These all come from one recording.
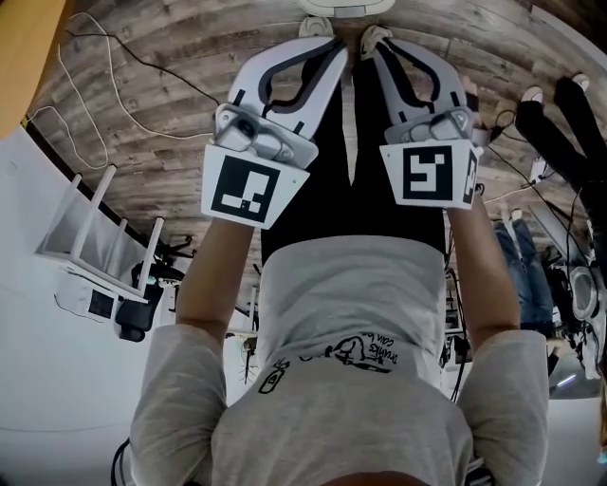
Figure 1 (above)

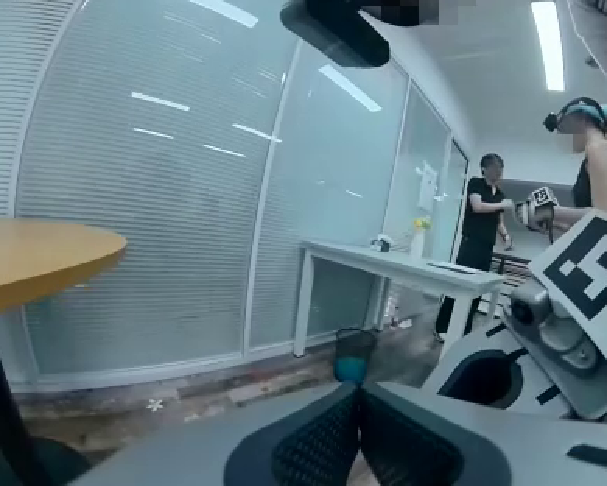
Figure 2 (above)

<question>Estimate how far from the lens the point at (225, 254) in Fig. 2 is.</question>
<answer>about 115.4 centimetres</answer>
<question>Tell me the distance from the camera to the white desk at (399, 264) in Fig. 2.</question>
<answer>about 85.6 centimetres</answer>
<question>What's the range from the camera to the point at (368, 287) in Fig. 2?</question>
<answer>about 181.3 centimetres</answer>
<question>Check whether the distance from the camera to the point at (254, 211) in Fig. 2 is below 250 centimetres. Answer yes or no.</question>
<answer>yes</answer>
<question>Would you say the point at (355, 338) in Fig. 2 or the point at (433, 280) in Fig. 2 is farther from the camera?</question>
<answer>the point at (355, 338) in Fig. 2</answer>
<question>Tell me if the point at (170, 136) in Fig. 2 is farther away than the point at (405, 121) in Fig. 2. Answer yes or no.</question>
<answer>no</answer>
